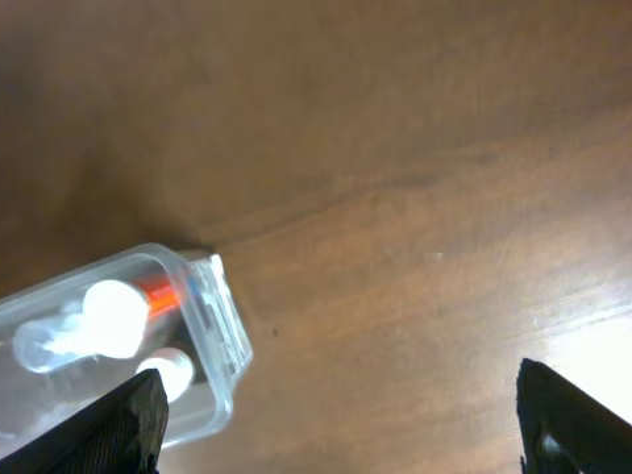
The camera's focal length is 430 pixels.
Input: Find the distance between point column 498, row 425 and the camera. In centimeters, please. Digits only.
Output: 35.1
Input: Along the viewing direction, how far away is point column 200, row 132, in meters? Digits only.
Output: 0.371
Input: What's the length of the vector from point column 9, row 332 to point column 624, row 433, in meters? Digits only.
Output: 0.494
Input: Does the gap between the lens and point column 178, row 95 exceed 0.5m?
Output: No
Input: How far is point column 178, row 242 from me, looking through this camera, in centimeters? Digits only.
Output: 38.1
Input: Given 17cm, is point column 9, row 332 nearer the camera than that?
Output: No
